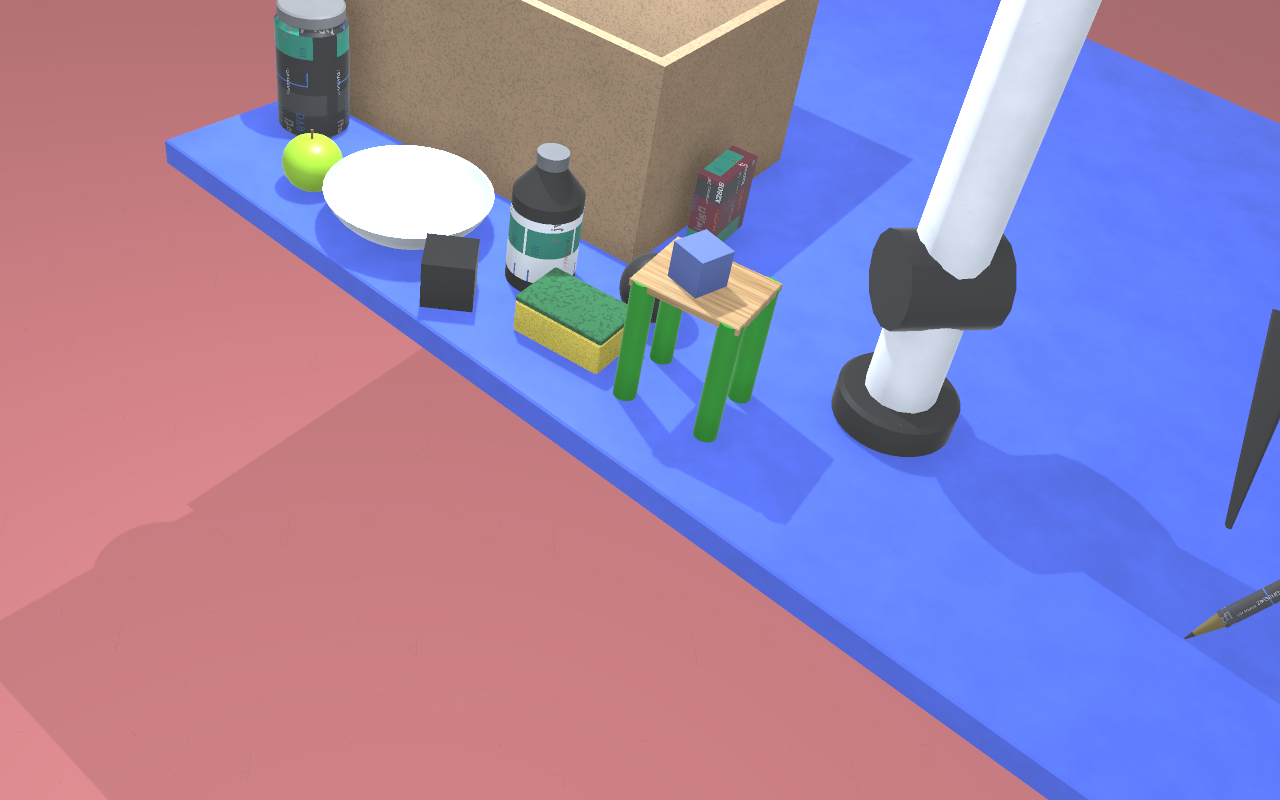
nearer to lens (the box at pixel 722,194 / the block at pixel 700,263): the block
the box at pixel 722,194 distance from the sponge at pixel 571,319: 0.2m
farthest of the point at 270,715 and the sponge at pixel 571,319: the point at 270,715
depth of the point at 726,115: 1.3m
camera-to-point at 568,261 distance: 1.2m
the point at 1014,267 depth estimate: 1.1m
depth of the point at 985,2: 1.9m
